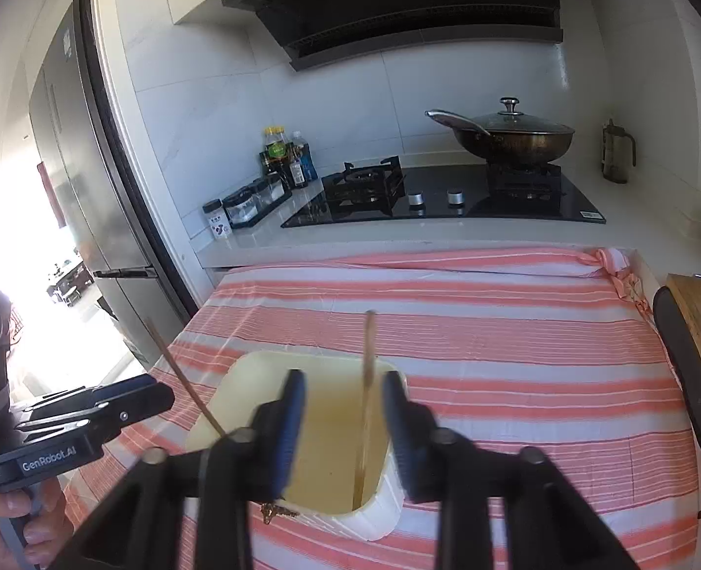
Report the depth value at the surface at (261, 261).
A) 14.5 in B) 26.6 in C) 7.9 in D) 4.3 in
B
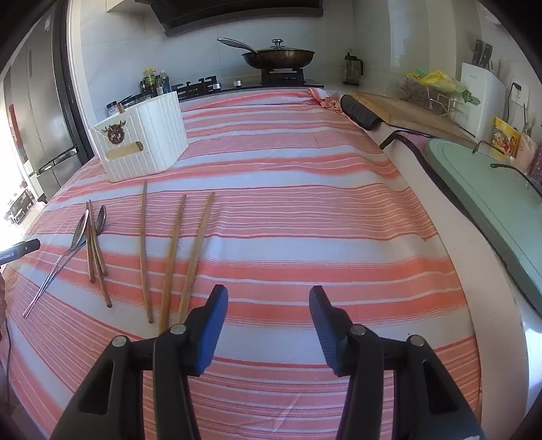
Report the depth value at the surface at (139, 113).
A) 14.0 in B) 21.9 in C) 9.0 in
C
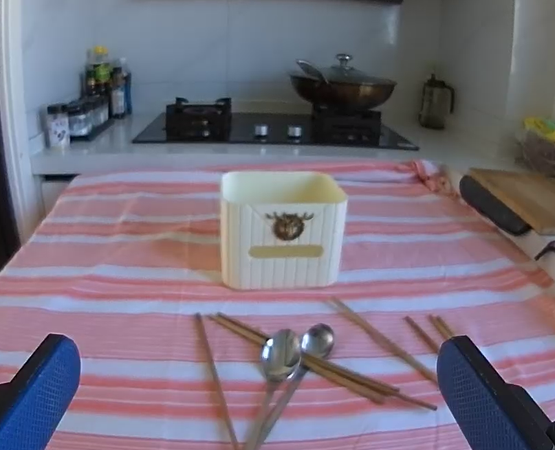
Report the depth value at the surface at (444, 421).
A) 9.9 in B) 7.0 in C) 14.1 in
C
